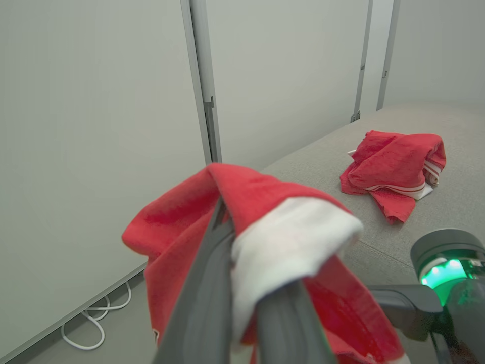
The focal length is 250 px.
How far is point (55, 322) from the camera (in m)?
0.585
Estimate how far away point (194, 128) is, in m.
0.738
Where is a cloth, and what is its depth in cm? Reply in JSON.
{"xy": [395, 168], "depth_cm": 42.4}
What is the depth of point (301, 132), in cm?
116.6
